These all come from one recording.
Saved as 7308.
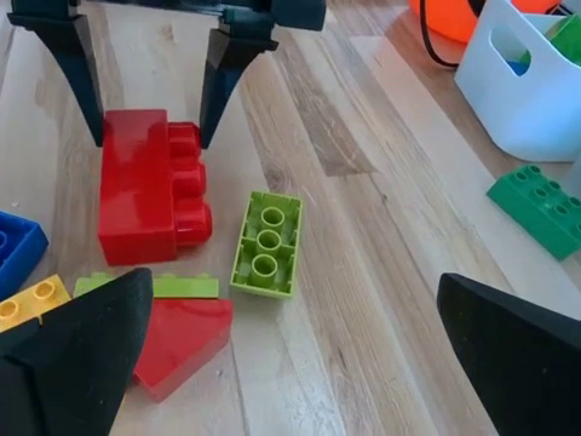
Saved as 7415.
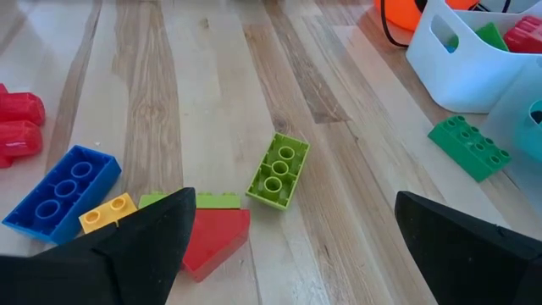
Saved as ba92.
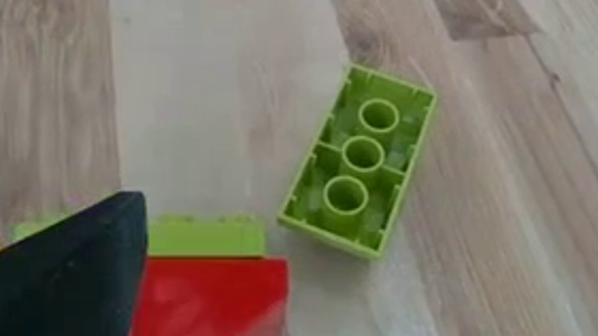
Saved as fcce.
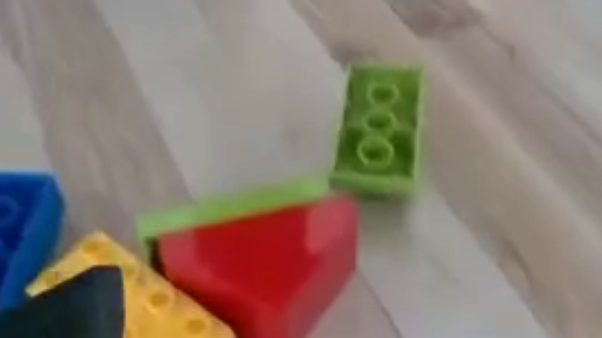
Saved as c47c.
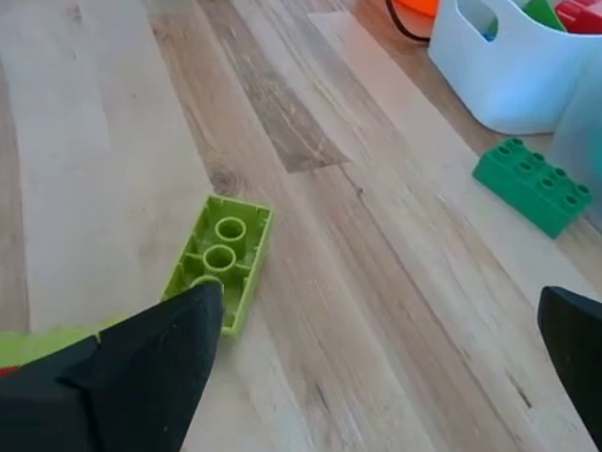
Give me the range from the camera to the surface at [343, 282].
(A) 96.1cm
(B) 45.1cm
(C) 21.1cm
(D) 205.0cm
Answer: (C) 21.1cm
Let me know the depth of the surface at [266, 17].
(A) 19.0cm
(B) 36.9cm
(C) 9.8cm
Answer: (B) 36.9cm
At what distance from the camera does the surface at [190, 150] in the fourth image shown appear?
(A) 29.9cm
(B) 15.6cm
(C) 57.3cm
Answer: (A) 29.9cm
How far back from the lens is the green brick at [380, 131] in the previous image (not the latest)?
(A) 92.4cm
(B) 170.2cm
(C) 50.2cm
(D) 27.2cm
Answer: (D) 27.2cm
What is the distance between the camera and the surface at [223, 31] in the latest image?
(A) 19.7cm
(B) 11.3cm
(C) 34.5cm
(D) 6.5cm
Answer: (C) 34.5cm
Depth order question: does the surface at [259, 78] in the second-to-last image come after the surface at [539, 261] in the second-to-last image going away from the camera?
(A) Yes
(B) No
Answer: (A) Yes
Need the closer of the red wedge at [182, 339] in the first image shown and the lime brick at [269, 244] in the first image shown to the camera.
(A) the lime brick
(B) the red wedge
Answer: (B) the red wedge
